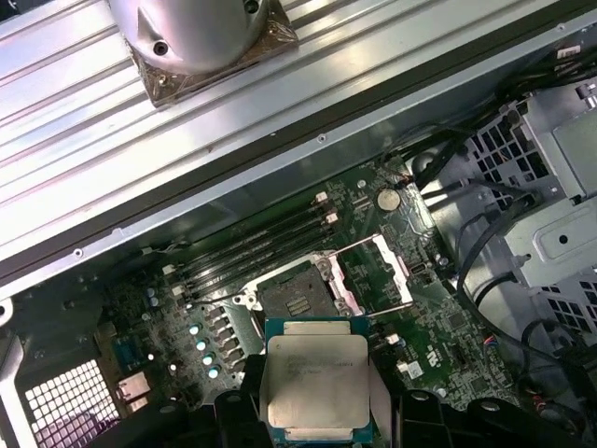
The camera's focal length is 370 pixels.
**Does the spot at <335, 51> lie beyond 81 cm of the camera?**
no

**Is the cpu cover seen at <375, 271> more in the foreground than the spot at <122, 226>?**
no

